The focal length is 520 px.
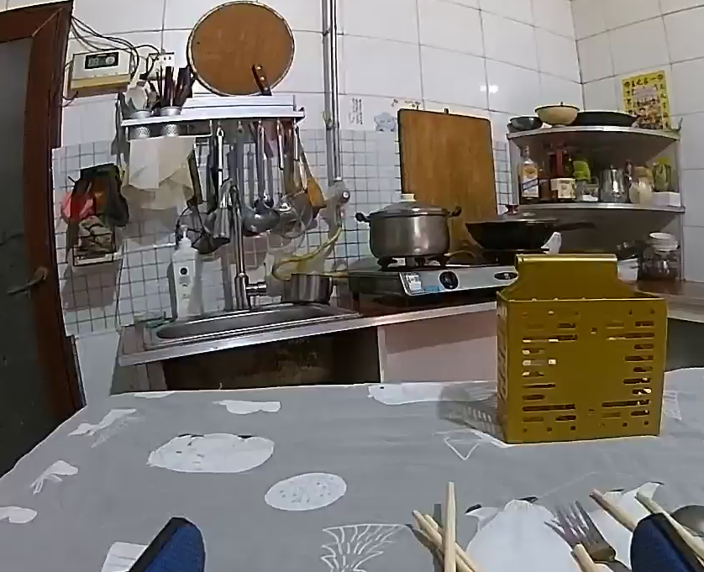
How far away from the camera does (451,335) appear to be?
141.1 cm

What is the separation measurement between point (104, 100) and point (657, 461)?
5.673 ft

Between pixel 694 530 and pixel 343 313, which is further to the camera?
pixel 343 313

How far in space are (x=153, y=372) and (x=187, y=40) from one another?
1151mm

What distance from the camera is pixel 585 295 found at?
1.595ft

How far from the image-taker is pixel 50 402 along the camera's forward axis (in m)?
1.46

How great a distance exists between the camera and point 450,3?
2.00 m

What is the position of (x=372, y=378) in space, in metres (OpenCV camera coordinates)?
(0.052, 0.235, 1.313)

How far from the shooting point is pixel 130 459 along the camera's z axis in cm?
43.7

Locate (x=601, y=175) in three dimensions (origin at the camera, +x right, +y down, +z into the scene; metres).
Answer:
(1.015, -0.494, 1.960)

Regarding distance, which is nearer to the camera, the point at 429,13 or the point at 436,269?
the point at 436,269

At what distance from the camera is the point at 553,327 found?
42.1cm

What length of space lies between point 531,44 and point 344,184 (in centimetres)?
124.6

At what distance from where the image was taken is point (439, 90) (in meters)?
2.00

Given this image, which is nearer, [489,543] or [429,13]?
[489,543]

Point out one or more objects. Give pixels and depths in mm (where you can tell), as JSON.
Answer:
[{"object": "pot", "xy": [407, 233], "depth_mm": 1523}, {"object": "metal fork", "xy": [583, 527], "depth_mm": 277}, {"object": "yellow slotted utensil holder", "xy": [580, 368], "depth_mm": 420}, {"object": "sink", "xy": [247, 326]}]

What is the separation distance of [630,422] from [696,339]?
123.2 cm

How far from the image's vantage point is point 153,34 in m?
1.54
